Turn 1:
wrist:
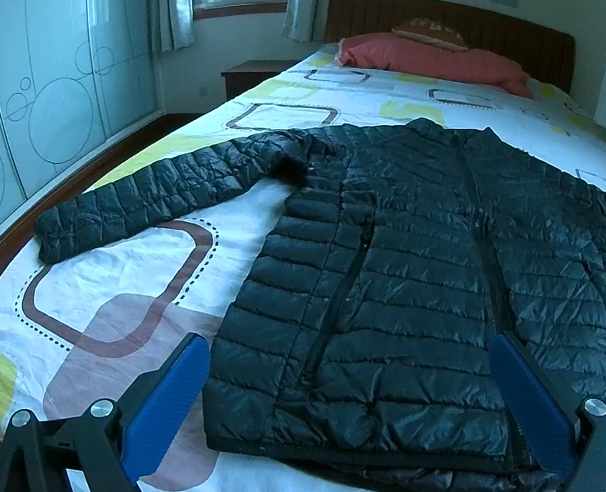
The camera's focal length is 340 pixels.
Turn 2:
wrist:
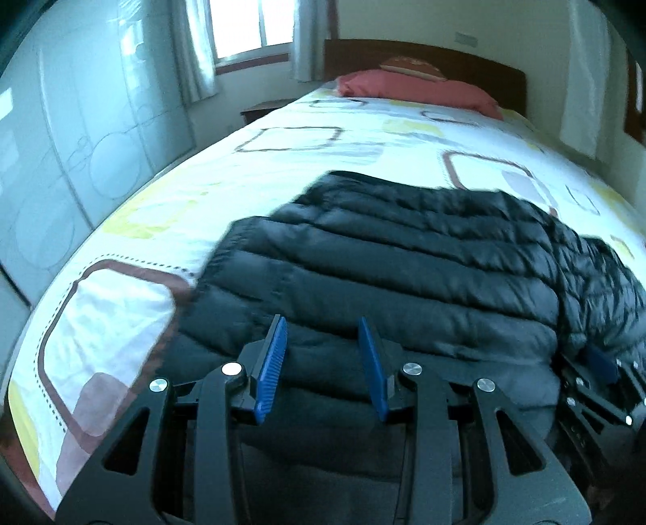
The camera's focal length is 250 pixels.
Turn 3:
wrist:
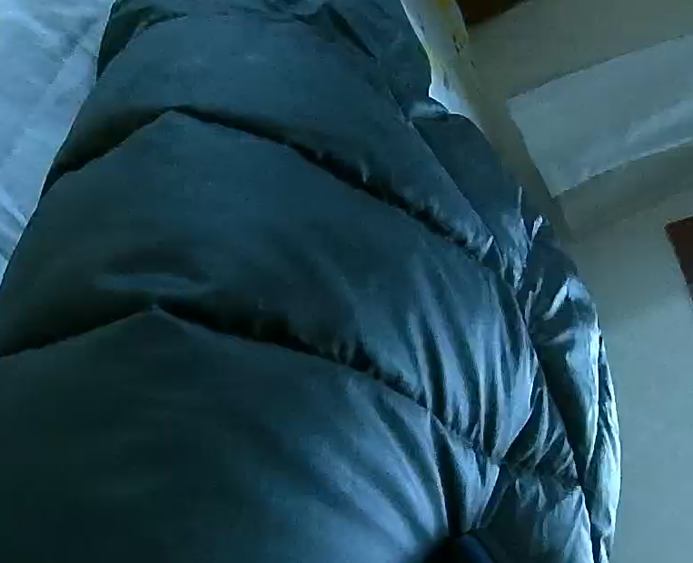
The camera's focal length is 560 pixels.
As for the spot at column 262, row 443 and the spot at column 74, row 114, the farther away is the spot at column 74, row 114.
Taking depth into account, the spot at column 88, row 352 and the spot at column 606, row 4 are 1768 millimetres apart.
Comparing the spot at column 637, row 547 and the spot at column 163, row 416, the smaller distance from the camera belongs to the spot at column 163, row 416.
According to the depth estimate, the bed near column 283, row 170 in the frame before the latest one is 369 millimetres from the camera.
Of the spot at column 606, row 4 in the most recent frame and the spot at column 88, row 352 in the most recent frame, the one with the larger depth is the spot at column 606, row 4 in the most recent frame.
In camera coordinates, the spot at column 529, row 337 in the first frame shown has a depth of 243 millimetres.
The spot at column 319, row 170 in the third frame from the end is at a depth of 456 millimetres.
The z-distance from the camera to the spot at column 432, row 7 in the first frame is 1369 millimetres.
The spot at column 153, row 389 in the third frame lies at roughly 67 millimetres from the camera.
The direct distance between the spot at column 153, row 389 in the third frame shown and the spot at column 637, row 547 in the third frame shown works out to 819 millimetres.
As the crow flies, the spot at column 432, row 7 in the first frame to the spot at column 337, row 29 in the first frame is 543 millimetres.
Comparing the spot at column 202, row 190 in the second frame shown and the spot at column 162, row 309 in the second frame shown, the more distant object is the spot at column 202, row 190 in the second frame shown.
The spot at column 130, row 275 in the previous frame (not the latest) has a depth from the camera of 217 millimetres.
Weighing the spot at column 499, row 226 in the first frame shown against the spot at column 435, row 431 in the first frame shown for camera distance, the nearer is the spot at column 435, row 431 in the first frame shown.
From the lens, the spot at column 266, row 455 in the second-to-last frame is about 83 millimetres away.
